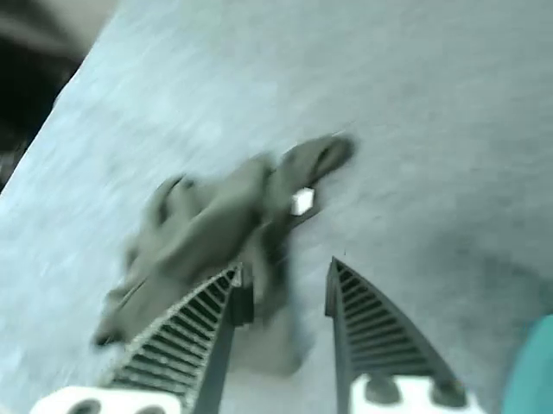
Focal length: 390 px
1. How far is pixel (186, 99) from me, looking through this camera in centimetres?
Depth: 36.2 centimetres.
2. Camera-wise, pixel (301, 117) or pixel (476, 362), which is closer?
That's pixel (476, 362).
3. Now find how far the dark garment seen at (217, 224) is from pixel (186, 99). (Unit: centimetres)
I get 16.5 centimetres.
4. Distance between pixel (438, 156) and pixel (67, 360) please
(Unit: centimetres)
It comes to 33.8 centimetres.
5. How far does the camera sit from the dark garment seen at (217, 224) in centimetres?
Approximately 24.9 centimetres.
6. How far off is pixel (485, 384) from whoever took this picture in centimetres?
Approximately 25.3 centimetres.
